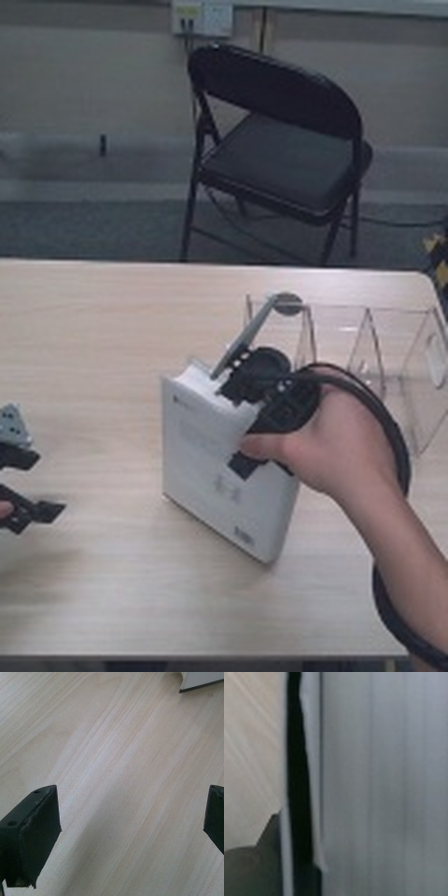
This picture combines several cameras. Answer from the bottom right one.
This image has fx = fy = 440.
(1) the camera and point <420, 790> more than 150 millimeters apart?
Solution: No.
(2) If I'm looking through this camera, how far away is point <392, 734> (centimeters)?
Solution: 6.8 centimeters or so.
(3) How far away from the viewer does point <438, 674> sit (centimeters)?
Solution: Depth: 6.5 centimeters.
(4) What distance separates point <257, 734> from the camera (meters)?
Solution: The camera is 0.279 meters from point <257, 734>.
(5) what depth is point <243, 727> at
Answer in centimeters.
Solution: 28.0 centimeters.
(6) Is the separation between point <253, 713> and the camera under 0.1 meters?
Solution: No.
